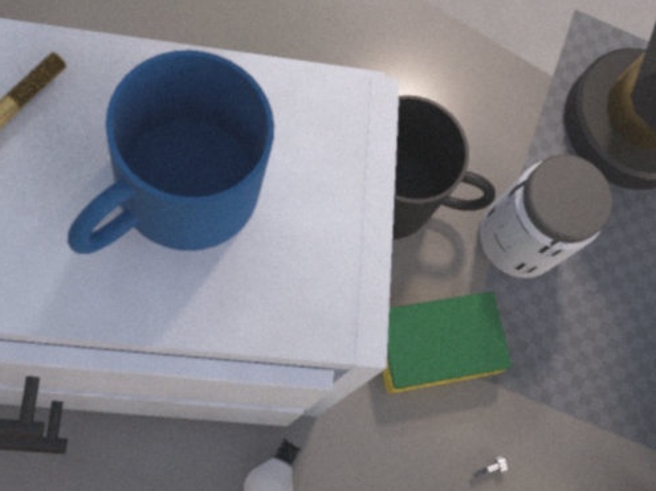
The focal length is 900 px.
[request] Please compare the jar at pixel (x=546, y=216) and the mug at pixel (x=182, y=151) and say which is nearer to the camera.
[reply] the mug
[request] If I'm looking through this camera, how far away is the bolt at pixel (x=7, y=107) (metres)?
[reply] 0.479 metres
[request] Does point (x=435, y=336) or point (x=72, y=306) sit farther from the camera?
[reply] point (x=435, y=336)
[request] camera to point (x=339, y=24) distance pls
In metres, please.
[reply] 0.827 metres
[request] From the camera, how far is point (x=639, y=135) (metres)?
[reply] 0.785 metres
[request] If you measured straight from the jar at pixel (x=546, y=216) to the bolt at pixel (x=7, y=107) with a ruler, what would you get (metres)?
[reply] 0.393 metres
[request] Let me know whether point (x=435, y=320) is farther from the camera than 0.5 metres. Write 1 for yes and 0 for no.
[reply] 1
